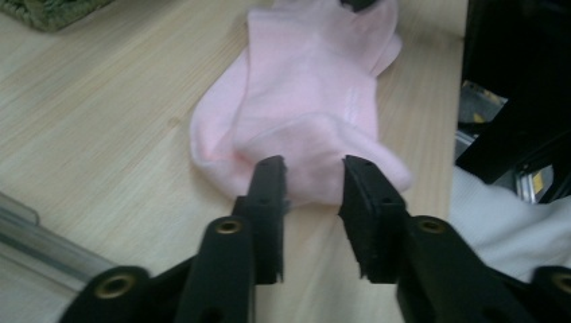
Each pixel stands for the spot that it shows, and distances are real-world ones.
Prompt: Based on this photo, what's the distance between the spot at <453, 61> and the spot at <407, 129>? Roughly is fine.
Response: about 0.11 m

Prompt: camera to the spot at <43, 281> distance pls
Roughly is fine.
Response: about 0.10 m

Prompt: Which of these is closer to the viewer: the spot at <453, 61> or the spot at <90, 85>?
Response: the spot at <90, 85>

